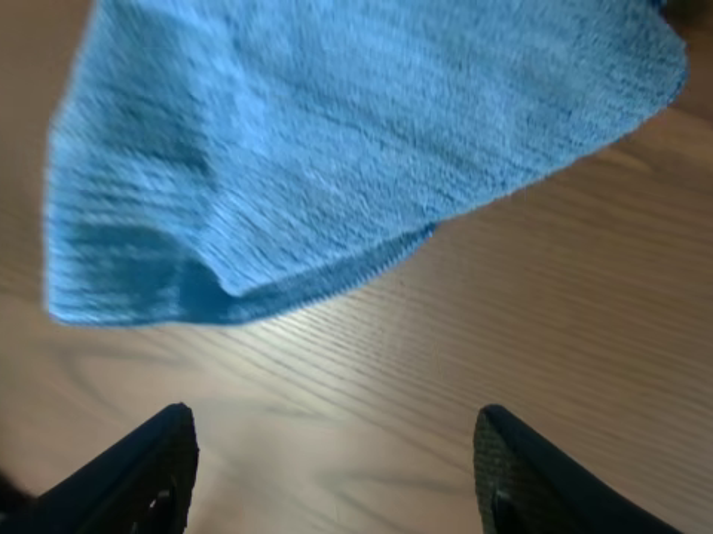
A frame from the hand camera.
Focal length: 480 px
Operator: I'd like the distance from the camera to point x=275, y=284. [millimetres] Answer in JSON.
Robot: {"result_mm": 230}
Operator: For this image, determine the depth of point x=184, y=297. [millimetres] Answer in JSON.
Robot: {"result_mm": 231}
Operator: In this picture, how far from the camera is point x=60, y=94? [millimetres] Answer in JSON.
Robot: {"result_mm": 232}
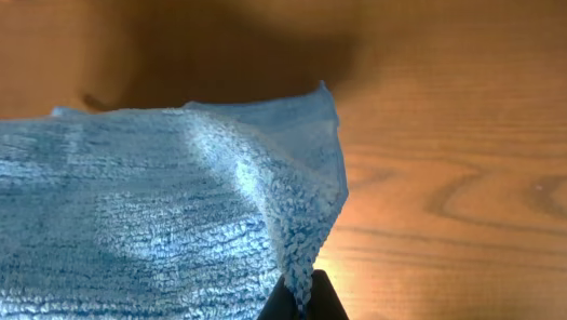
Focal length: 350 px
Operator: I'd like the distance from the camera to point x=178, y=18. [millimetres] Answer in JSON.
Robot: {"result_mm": 361}
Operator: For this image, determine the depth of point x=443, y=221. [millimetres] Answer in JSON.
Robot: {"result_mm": 337}
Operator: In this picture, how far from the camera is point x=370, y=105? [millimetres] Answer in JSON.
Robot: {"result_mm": 337}
